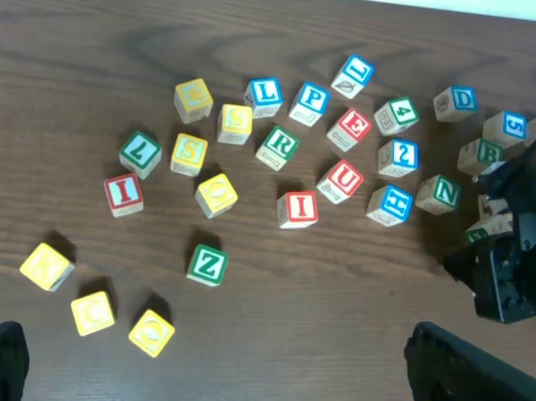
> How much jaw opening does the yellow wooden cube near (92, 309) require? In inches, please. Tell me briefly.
The estimated width of the yellow wooden cube near (92, 309) is 1.2 in.
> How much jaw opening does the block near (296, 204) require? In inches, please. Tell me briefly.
Measured across, the block near (296, 204) comes to 1.5 in.
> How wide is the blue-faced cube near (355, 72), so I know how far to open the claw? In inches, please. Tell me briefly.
Edge to edge, the blue-faced cube near (355, 72) spans 1.3 in.
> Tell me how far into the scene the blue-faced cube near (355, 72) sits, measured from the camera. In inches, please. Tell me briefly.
The blue-faced cube near (355, 72) sits 17.3 in from the camera.
